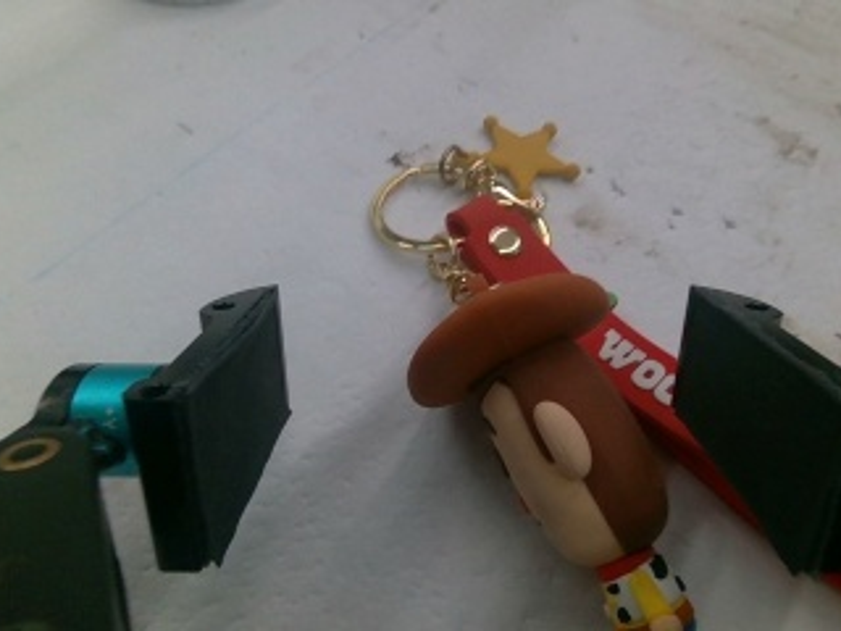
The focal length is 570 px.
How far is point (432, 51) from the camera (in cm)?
17.8
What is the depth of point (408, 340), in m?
0.12
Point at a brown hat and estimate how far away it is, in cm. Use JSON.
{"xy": [508, 332], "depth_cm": 8.7}
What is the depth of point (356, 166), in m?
0.15
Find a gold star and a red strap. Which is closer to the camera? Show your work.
Gold star: pixel (529, 151), depth ≈ 15.5 cm
Red strap: pixel (642, 361), depth ≈ 11.6 cm
Comparison: 11.6 < 15.5
Closer to the camera: red strap
